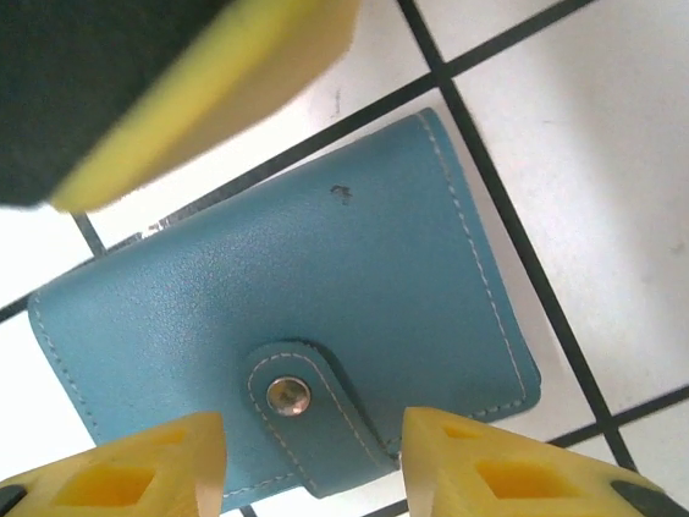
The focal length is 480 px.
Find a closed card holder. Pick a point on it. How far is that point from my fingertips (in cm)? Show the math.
Where the fingertips would meet: at (312, 435), depth: about 9.3 cm
Closed card holder: at (277, 289), depth: about 10.9 cm
Forward = object depth - fingertip depth = 10.9 - 9.3 = 1.6 cm
Right of the fingertips: about -0.7 cm
Down from the fingertips: about -2.7 cm
Total distance = sqrt(forward^2 + right^2 + down^2) = sqrt(1.6^2 + (-0.7)^2 + (-2.7)^2) = 3.2 cm
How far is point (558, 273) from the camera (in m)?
0.121
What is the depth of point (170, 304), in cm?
11.3
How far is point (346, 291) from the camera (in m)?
0.106
